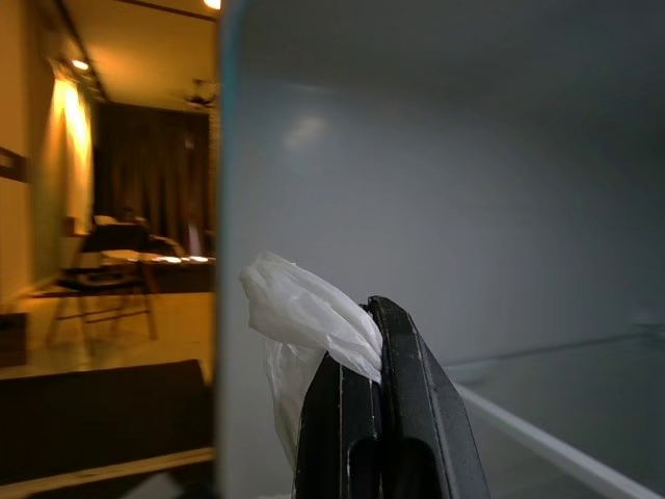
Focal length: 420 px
**The spot at column 308, row 446 or the spot at column 638, row 340, farther from camera? Use a full sentence.**
In this photo, of the spot at column 308, row 446 and the spot at column 638, row 340, the more distant one is the spot at column 638, row 340.

**Is it the spot at column 227, row 94 or the spot at column 345, row 440 that's farther from the camera? Use a full sentence.**
Comparing the spot at column 227, row 94 with the spot at column 345, row 440, the object at greater depth is the spot at column 227, row 94.

**Depth estimate for the spot at column 366, row 247, please. Use a full sentence.**
Measured from the camera, the spot at column 366, row 247 is 24.7 centimetres away.

